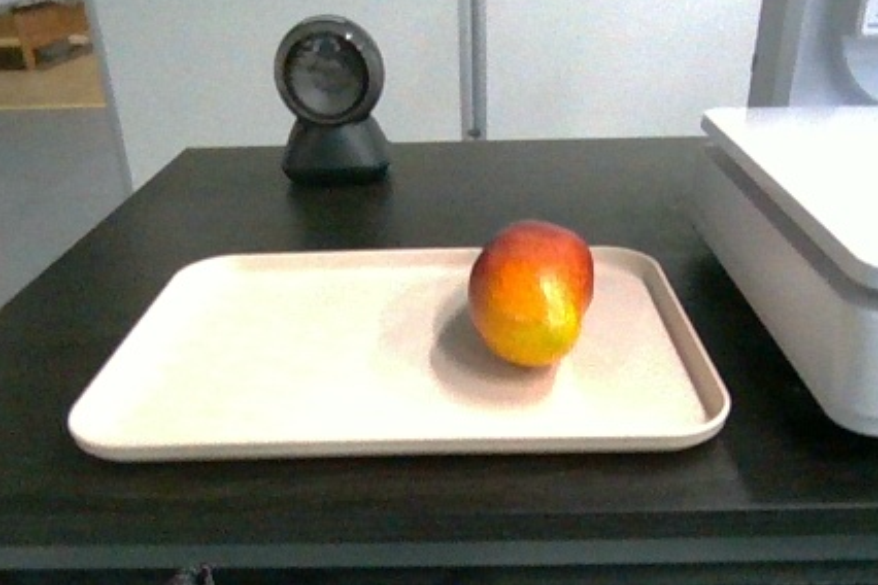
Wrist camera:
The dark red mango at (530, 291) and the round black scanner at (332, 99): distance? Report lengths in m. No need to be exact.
Roughly 0.40 m in a straight line.
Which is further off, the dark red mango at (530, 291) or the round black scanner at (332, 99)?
The round black scanner is deeper.
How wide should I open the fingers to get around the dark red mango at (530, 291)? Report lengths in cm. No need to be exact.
Around 6 cm, I'd say.
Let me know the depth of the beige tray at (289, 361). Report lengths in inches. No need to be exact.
The depth is 17 in.
